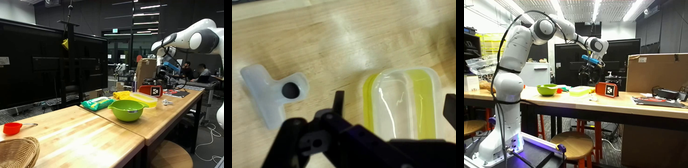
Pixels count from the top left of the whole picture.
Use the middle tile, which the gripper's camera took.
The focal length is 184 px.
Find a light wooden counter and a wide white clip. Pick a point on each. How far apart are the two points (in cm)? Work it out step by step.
Light wooden counter: pixel (352, 40), depth: about 29.9 cm
Wide white clip: pixel (262, 92), depth: about 23.0 cm
Offset across the image: about 13.6 cm
Depth offset = 29.9 - 23.0 = 6.9 cm
Distance = sqrt(offset across the image^2 + depth offset^2) = sqrt(13.6^2 + 6.9^2) = 15.3 cm
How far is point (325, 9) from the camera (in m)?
0.281
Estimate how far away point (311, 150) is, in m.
0.112
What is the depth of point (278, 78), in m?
0.259
